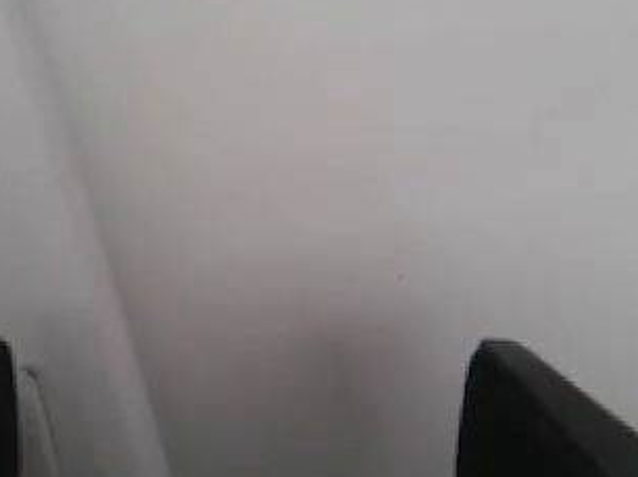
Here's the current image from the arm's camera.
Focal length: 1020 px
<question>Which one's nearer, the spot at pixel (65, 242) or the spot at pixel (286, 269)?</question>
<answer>the spot at pixel (65, 242)</answer>
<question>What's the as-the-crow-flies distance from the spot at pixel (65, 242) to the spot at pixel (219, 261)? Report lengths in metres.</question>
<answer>0.036 m</answer>
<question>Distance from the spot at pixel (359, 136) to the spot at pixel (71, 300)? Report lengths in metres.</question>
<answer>0.062 m</answer>
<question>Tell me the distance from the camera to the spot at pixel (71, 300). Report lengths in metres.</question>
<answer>0.136 m</answer>
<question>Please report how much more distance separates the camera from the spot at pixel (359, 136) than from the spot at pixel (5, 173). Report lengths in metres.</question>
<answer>0.034 m</answer>
